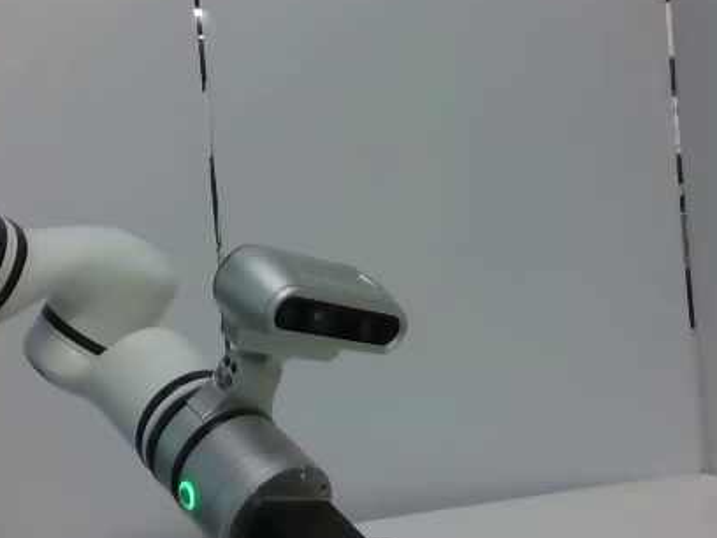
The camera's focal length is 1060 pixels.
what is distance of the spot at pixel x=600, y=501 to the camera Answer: ~34.5 inches.
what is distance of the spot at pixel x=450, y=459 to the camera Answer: ~35.5 inches.
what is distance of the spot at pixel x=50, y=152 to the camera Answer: ~32.2 inches.
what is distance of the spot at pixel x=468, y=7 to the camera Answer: ~34.7 inches.
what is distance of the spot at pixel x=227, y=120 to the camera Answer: ~33.3 inches.
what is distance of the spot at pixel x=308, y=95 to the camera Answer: ~33.8 inches.
